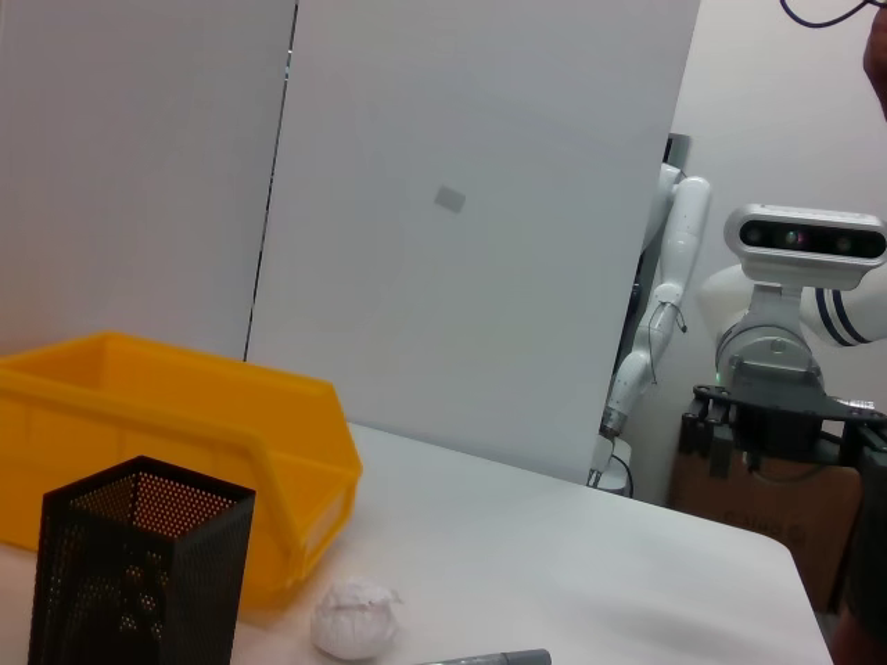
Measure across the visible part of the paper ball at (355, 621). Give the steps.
Actual size ~ 4.7 cm
Edges: (314, 619), (394, 623)
Size in the image = sqrt((394 - 314)**2 + (623 - 619)**2) = 80 px
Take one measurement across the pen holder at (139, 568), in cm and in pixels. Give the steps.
Actual size ~ 9.6 cm
Edges: (38, 556), (242, 575)
Size in the image = sqrt((242 - 38)**2 + (575 - 556)**2) = 205 px
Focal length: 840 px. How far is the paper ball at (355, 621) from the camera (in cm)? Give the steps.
Distance = focal length * actual size / size in the image = 840 * 4.7 / 80 = 49.4 cm
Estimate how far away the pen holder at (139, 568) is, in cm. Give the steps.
Distance = focal length * actual size / size in the image = 840 * 9.6 / 205 = 39.3 cm
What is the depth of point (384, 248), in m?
0.911
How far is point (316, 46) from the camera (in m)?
0.896
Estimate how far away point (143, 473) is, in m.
0.454
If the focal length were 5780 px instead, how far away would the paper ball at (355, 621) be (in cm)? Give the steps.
Distance = focal length * actual size / size in the image = 5780 * 4.7 / 80 = 339.6 cm
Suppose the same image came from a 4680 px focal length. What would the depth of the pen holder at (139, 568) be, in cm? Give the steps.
Distance = focal length * actual size / size in the image = 4680 * 9.6 / 205 = 219.2 cm
